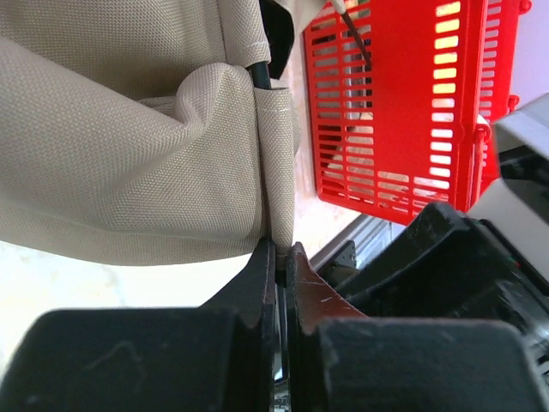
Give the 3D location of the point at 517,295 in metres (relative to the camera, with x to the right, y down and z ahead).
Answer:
(0.090, 0.034, 0.125)

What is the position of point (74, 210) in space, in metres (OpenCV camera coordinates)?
(-0.064, 0.001, 0.105)

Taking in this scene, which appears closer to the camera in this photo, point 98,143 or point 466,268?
point 98,143

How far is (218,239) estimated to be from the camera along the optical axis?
13.6cm

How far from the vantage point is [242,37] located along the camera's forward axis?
0.387 ft

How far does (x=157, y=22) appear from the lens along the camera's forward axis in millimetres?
114

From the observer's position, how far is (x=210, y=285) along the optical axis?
0.41 meters

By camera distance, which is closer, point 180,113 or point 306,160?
point 180,113

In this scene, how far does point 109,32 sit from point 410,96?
0.36 m

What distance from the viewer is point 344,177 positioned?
502 millimetres

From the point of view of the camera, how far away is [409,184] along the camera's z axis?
0.43 m

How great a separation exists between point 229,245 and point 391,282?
0.278 feet

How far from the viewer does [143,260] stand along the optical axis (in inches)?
5.54

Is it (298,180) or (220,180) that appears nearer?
(220,180)

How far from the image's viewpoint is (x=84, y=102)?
0.304 feet

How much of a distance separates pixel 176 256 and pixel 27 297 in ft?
0.64

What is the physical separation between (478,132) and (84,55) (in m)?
0.36

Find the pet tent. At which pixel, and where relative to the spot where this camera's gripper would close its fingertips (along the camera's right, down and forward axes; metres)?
(129, 146), offset (-0.045, -0.037, -0.050)
